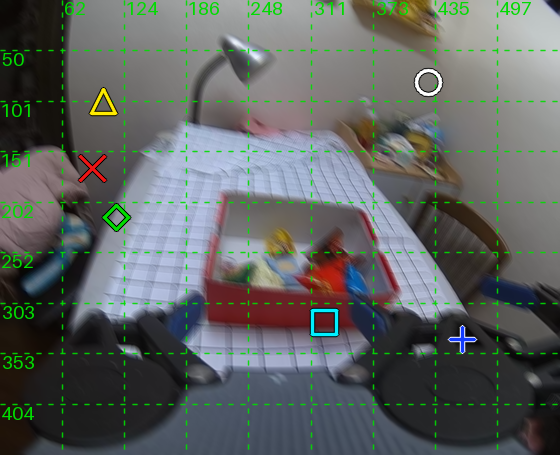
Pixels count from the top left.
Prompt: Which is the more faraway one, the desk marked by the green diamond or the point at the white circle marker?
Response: the point at the white circle marker

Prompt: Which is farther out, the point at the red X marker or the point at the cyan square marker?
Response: the point at the red X marker

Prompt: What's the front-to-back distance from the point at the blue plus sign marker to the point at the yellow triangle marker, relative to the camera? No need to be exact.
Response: approximately 0.75 m

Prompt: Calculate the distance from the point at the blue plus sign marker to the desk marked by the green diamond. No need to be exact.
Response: approximately 0.63 m

